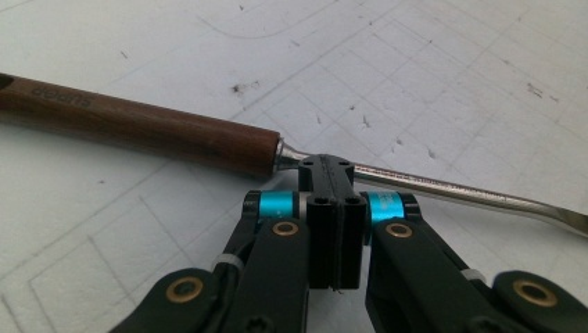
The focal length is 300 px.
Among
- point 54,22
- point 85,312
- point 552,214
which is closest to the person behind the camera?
point 85,312

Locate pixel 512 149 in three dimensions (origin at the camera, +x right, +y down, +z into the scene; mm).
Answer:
(95, -8, 130)

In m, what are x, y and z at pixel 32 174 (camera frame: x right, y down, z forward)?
(-0.095, 0.003, 0.108)

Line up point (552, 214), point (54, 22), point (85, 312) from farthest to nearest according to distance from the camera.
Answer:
point (54, 22)
point (552, 214)
point (85, 312)

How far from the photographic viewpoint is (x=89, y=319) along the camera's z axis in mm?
88

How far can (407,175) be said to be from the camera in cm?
10.6

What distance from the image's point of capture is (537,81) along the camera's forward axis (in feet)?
0.50

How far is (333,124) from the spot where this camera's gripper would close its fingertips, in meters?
0.03

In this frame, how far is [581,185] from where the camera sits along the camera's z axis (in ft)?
0.41

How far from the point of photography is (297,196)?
78 mm

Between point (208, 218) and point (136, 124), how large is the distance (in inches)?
1.66

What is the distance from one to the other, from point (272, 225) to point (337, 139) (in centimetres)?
6.8

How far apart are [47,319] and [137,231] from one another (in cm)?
3.3

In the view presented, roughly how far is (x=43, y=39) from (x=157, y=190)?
101 millimetres

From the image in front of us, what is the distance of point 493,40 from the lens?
16.5 cm

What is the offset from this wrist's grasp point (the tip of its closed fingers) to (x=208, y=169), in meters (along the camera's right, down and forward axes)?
(-0.042, -0.006, 0.001)

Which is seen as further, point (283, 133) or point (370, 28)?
point (370, 28)

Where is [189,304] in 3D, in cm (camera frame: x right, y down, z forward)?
(-1.7, 2.2, 4.8)

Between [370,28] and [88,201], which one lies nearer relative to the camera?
[88,201]

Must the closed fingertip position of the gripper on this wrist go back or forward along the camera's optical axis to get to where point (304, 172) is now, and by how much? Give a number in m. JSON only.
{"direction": "back", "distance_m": 0.023}

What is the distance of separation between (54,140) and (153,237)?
0.191 feet

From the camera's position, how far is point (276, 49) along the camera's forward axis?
14.9cm

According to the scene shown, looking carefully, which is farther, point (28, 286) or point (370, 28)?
point (370, 28)

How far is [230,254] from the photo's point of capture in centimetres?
6.4

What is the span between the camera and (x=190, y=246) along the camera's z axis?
10.1 centimetres

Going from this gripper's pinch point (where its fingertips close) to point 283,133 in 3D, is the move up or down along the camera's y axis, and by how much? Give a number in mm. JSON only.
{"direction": "up", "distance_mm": 21}
